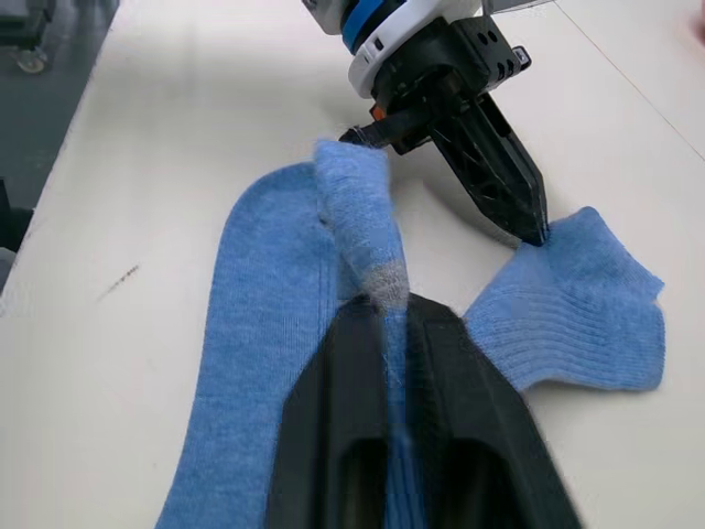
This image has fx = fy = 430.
how far is it the surface at (126, 119) to the surface at (617, 297)
Use centimeters. Leave out the unit.
26
Is the surface at (617, 297) set back farther from the camera than the surface at (508, 326)?
yes
From this vantage point, how far off is the surface at (197, 114) in centimeters? Leave out the unit.
24
What is the distance between the camera and the surface at (126, 119) in centimeters? Leave out the unit.
23
